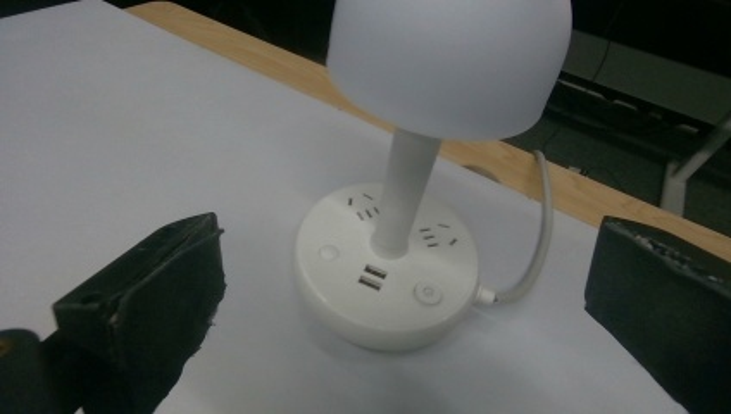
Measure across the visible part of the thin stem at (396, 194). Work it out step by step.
Real span ≈ 2.0 cm
Opposite edges: (383, 191), (419, 200)
Span in the image = √((419 − 383)² + (200 − 191)²) = 37 px
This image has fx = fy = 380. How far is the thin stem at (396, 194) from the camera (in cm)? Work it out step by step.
Distance = focal length × real span / span in the image = 380 × 2.0 / 37 = 20.5 cm
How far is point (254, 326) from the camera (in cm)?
22.0
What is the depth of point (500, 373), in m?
0.218
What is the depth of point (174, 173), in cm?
29.6
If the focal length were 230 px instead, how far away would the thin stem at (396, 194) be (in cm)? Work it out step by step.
Distance = focal length × real span / span in the image = 230 × 2.0 / 37 = 12.4 cm
